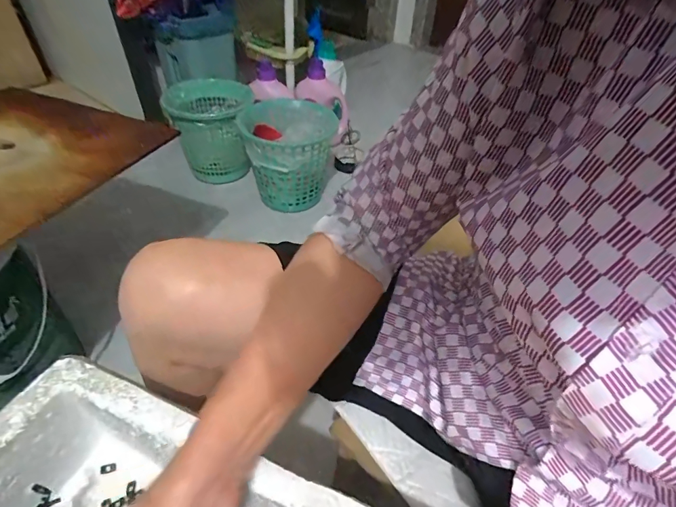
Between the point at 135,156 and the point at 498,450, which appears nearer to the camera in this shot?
the point at 498,450

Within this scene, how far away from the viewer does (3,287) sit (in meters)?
0.52

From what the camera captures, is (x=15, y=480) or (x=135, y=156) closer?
(x=15, y=480)

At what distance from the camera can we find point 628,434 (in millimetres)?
158

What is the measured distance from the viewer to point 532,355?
207 millimetres

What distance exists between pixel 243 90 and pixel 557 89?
109.2cm

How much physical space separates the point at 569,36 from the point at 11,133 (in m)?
0.83

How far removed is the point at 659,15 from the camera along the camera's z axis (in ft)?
0.53

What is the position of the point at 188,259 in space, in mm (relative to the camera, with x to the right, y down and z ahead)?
(-131, 5, 342)

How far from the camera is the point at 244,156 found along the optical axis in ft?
3.77

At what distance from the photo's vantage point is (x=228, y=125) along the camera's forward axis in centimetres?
104.0

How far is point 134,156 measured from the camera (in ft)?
1.98

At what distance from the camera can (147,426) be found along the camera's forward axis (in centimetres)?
33.6

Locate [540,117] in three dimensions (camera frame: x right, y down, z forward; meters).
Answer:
(0.114, -0.076, 0.219)

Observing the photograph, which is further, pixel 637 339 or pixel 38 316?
pixel 38 316

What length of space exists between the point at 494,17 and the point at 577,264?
14.2cm

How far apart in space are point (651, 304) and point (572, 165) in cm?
6.8

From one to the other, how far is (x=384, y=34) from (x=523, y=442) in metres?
1.87

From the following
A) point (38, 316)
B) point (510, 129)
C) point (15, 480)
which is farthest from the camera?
point (38, 316)

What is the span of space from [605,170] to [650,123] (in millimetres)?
22

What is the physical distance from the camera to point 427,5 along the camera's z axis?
6.365 ft

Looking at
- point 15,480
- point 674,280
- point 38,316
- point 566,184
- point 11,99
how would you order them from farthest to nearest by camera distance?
1. point 11,99
2. point 38,316
3. point 15,480
4. point 566,184
5. point 674,280

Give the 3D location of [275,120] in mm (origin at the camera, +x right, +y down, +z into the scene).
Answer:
(-164, -350, 1028)
